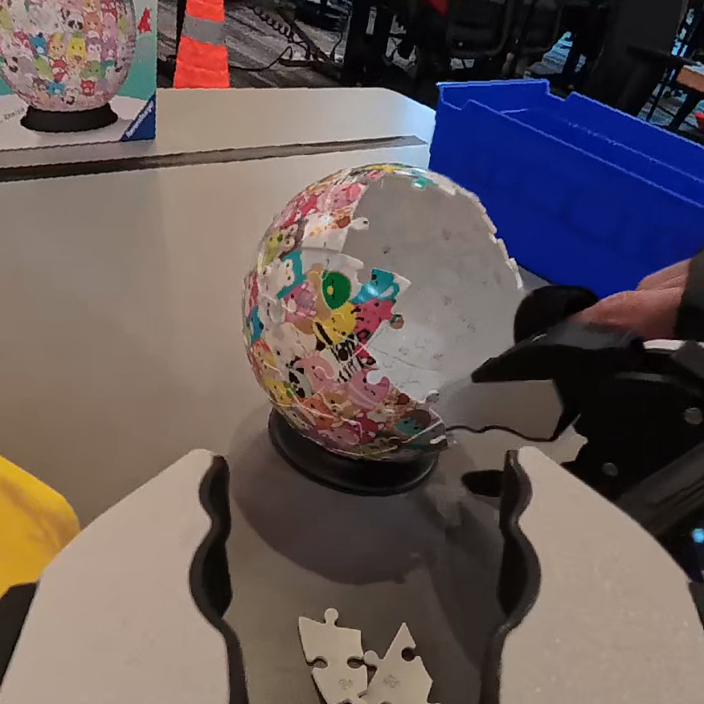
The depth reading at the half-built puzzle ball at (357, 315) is 25cm.
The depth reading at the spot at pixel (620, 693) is 7cm.
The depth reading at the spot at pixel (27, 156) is 55cm.
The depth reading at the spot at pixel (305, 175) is 66cm.
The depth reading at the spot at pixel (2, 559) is 16cm.
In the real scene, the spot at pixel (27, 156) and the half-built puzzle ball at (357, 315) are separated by 41cm, point to point.
